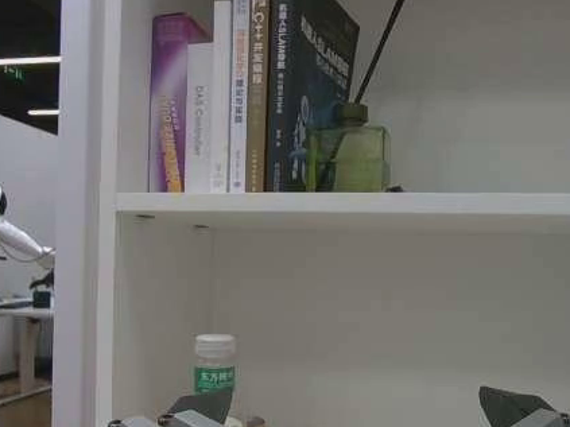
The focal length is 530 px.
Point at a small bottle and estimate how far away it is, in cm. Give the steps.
Location: (346, 156)
Opposite edges: (307, 147), (388, 147)
Span in the image = 388 - 307 = 81 px
Physical span ≈ 9.0 cm
Depth = focal length * physical span / span in the image = 530 * 9.0 / 81 = 58.9 cm
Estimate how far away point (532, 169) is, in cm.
67.3
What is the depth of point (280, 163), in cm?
54.3
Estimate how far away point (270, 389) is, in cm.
73.6
